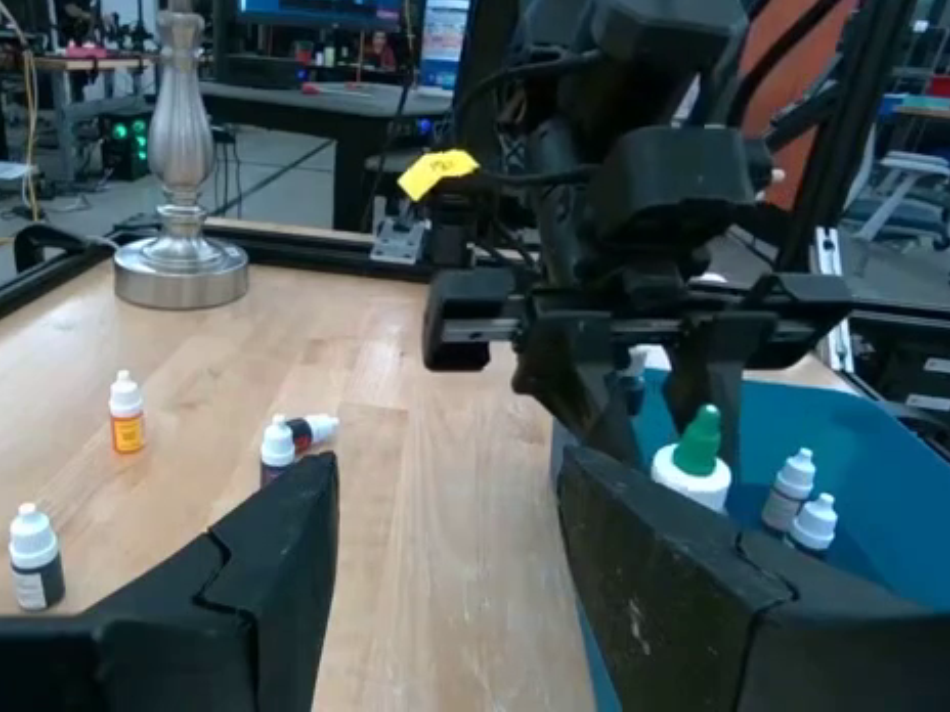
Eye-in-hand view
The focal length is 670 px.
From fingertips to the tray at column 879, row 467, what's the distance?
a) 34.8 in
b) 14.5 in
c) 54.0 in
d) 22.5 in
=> b
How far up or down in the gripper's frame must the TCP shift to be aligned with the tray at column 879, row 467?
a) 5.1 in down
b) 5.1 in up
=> a
